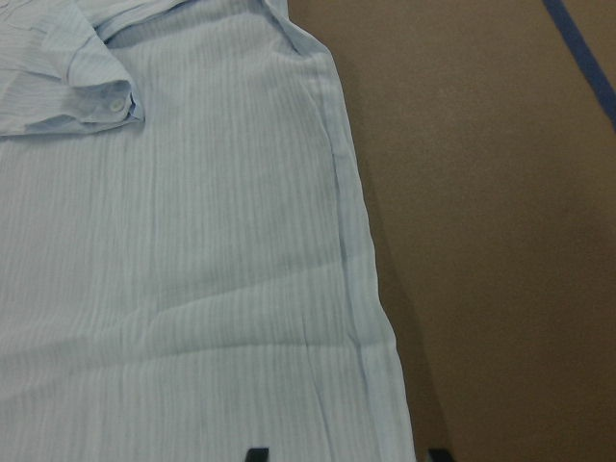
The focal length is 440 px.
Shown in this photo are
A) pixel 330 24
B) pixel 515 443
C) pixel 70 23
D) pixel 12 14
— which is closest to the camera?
pixel 515 443

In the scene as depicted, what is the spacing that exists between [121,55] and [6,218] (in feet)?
0.48

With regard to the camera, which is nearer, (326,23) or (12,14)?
(326,23)

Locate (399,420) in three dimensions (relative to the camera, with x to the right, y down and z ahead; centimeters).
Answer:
(4.0, 8.3, 19.4)

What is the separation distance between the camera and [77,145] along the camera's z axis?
318 millimetres

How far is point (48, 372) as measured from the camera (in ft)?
0.83

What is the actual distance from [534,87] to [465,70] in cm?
4.0

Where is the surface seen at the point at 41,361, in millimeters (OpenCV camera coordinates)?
(-154, 76, 256)

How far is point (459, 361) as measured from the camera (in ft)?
0.67

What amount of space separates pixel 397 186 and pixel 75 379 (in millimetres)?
208

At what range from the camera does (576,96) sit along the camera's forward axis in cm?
24.0

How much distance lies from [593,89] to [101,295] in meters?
0.30

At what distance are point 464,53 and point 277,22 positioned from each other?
13.0 cm

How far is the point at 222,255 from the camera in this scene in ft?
0.83

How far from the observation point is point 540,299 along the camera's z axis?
0.20 m

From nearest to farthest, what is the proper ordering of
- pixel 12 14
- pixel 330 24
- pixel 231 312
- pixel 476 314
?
pixel 476 314 → pixel 231 312 → pixel 330 24 → pixel 12 14

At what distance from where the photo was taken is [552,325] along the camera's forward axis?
0.655ft

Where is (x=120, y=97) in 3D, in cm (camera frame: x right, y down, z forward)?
(-13.5, -9.4, 31.8)

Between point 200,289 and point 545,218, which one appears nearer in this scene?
point 545,218

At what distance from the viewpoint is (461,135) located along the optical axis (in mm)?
248

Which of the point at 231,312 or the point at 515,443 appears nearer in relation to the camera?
the point at 515,443

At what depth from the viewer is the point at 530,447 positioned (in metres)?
0.18
